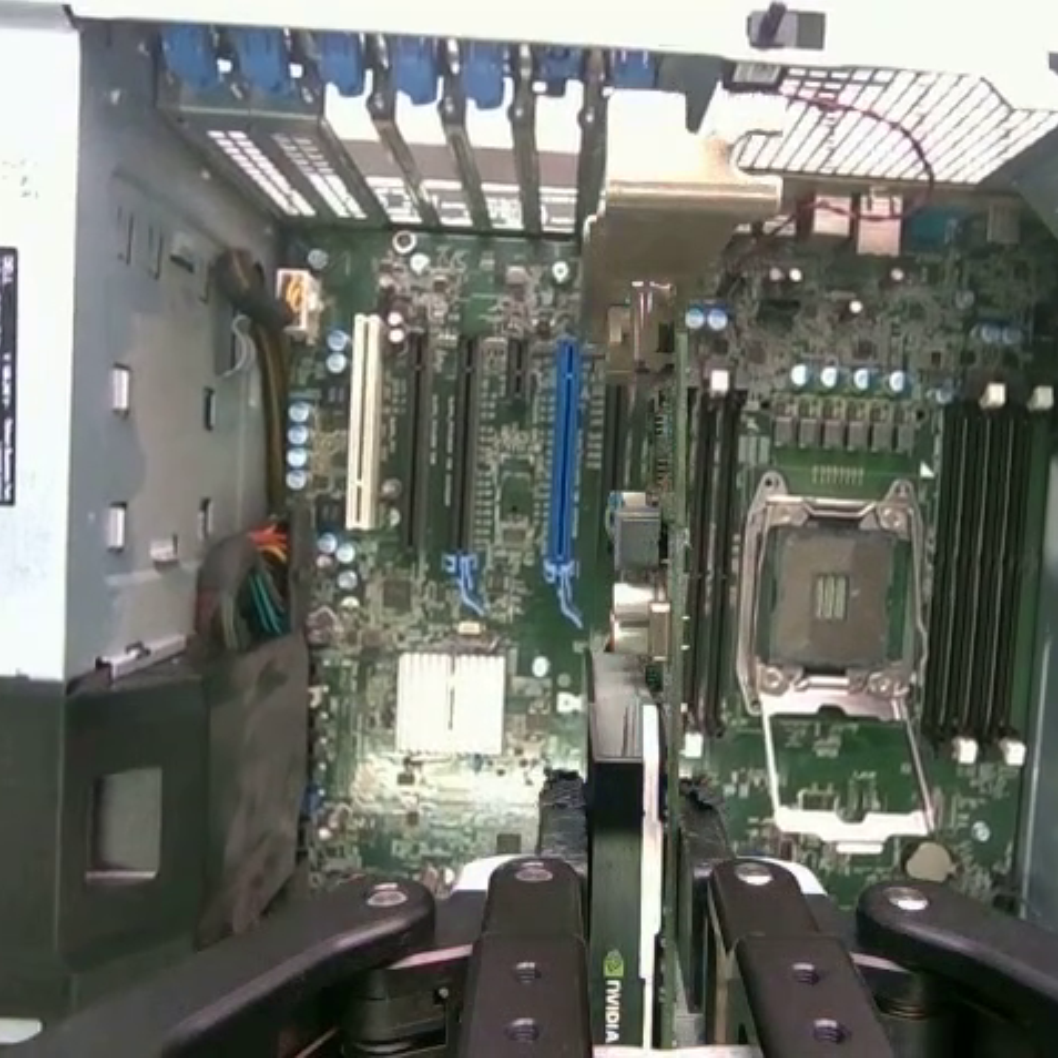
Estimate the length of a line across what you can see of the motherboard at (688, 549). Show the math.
Actual size ≈ 30.4 cm
Edges: (317, 537), (1038, 561)
Size in pixels = √((1038 − 317)² + (561 − 537)²) = 721 px
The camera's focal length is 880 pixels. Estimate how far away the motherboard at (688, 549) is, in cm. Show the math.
Depth = focal length × actual size / size in pixels = 880 × 30.4 / 721 = 37.1 cm
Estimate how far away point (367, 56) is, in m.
0.244
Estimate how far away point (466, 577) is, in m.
0.354
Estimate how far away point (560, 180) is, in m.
0.298
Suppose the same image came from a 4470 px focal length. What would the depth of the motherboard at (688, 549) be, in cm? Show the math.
Depth = focal length × actual size / size in pixels = 4470 × 30.4 / 721 = 188.5 cm
